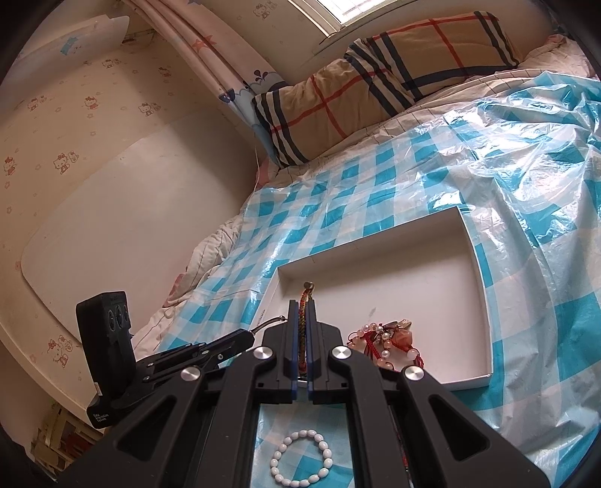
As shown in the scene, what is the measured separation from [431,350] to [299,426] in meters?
0.149

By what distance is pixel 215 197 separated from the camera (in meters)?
1.050

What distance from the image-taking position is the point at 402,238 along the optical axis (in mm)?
263

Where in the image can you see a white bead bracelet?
(300, 458)

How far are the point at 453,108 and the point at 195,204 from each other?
106.3cm

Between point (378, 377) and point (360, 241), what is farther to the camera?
point (360, 241)

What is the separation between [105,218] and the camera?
65.1 cm

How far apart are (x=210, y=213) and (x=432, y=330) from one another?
40.66 inches

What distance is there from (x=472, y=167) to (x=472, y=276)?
0.634 feet

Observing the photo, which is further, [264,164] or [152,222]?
[264,164]

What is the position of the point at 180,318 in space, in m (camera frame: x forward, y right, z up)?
(0.531, -0.319, -0.176)

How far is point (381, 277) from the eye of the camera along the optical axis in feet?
0.879

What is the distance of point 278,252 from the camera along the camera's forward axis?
0.522 m

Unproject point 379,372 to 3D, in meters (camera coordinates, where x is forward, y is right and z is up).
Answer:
(0.067, 0.026, -0.040)

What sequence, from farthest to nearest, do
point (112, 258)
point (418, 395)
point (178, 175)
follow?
point (178, 175)
point (112, 258)
point (418, 395)

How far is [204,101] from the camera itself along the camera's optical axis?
3.595 feet

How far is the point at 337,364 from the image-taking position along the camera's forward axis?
0.074m

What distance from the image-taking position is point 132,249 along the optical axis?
28.35 inches
